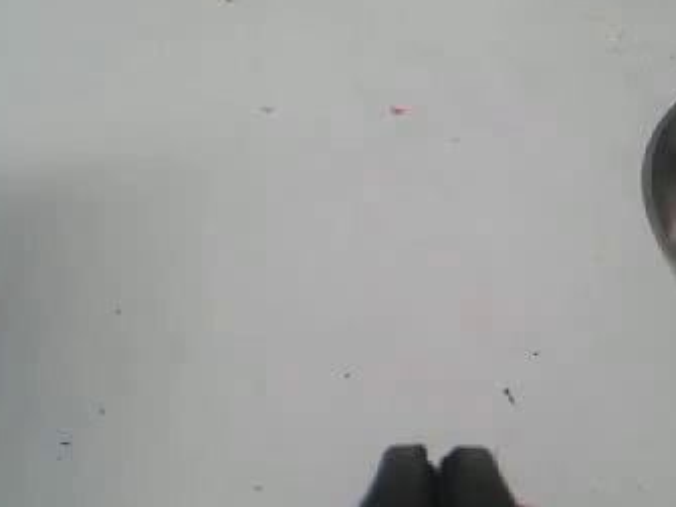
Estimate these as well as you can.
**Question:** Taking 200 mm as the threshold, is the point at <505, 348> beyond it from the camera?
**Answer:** yes

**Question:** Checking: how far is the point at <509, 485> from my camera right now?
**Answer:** 284 mm

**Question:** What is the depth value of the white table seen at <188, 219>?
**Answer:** 411 mm

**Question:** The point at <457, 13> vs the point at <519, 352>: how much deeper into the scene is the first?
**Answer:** 230 mm

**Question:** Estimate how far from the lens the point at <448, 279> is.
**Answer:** 365 mm

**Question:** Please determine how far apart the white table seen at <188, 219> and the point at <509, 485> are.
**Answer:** 187 mm

